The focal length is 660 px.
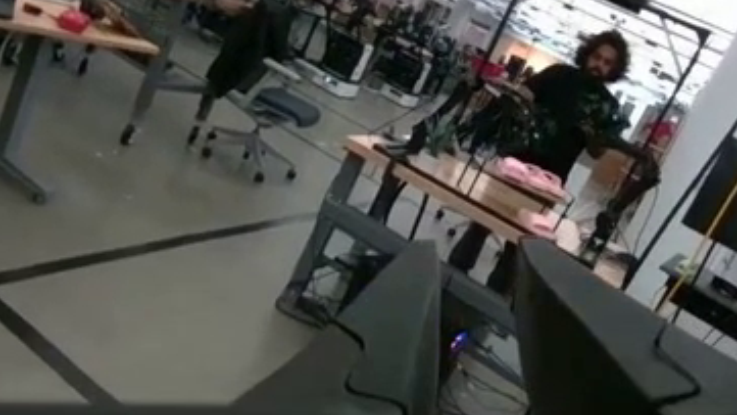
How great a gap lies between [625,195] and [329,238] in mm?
1286

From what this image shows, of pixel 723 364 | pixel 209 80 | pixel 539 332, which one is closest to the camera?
pixel 723 364

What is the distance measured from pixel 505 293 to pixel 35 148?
2.398m

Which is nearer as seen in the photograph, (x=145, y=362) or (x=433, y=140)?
(x=145, y=362)

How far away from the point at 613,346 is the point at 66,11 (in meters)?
3.020

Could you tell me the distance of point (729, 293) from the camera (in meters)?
2.285

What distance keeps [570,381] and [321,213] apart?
2.813m

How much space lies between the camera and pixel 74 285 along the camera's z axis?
2.482 metres

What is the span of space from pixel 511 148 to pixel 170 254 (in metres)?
1.563

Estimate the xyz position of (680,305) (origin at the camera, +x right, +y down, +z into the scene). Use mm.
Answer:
(1150, 359, 2391)

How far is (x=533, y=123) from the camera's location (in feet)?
9.115

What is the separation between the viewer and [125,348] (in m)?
2.287

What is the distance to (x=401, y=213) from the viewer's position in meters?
3.351

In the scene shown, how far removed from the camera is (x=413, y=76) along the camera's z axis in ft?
17.254

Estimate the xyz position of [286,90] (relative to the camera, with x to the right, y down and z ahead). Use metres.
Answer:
(-0.546, -0.795, 4.483)

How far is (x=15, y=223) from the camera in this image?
8.843ft

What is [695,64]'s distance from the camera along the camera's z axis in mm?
2842

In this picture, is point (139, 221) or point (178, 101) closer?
point (139, 221)

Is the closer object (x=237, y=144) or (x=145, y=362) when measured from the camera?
(x=145, y=362)

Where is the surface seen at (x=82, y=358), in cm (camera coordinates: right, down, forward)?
(-89.0, 46.7, 216.5)

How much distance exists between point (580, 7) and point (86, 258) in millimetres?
2480

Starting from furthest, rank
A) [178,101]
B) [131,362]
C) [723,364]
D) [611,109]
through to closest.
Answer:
[178,101], [611,109], [131,362], [723,364]

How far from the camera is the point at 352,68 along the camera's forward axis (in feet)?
17.217
